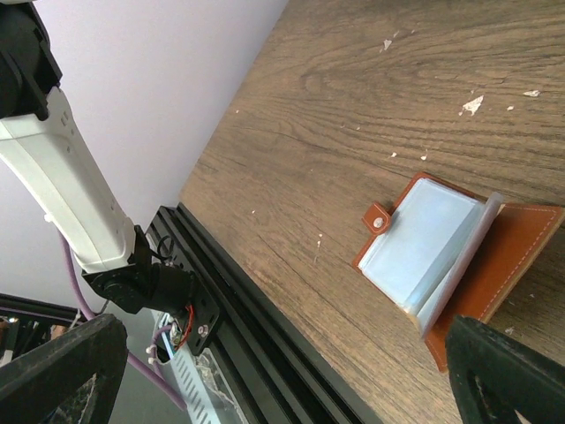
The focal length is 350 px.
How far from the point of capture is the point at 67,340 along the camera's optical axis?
7.5 centimetres

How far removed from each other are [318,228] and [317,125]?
0.490ft

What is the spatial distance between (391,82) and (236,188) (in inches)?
10.73

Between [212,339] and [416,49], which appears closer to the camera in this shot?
[416,49]

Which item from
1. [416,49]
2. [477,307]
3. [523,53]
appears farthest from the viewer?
[416,49]

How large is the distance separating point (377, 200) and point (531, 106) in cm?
13.9

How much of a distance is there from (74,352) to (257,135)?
50.8cm

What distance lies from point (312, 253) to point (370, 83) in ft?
0.69

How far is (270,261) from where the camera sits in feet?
1.35

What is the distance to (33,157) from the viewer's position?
0.29 m

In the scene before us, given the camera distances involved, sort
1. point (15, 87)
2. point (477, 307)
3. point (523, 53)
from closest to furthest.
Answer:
point (477, 307) < point (15, 87) < point (523, 53)

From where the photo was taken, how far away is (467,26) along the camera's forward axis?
0.33m

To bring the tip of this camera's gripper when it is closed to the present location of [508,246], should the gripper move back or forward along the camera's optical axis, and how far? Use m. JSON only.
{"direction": "forward", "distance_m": 0.084}

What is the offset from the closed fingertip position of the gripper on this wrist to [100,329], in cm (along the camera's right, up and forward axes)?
(-4.5, 0.6, -1.2)

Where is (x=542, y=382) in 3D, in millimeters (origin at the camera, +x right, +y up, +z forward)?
(47, -30, 61)

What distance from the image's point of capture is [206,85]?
28.34 inches

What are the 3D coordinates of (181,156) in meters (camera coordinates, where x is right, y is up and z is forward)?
(-0.215, 0.119, 0.744)

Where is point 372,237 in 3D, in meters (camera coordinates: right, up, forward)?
(0.082, -0.023, 0.310)

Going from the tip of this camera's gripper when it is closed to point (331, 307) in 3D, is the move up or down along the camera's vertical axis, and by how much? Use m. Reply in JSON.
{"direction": "down", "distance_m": 0.055}

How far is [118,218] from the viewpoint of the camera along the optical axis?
0.38 metres

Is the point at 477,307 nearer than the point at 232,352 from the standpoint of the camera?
Yes

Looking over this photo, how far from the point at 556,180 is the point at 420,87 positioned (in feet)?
0.54

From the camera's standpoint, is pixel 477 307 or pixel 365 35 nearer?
pixel 477 307

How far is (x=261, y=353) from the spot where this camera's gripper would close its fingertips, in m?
0.29

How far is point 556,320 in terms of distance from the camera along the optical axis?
20.0cm

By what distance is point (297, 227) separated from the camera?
0.40 m

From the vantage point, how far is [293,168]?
1.476 ft
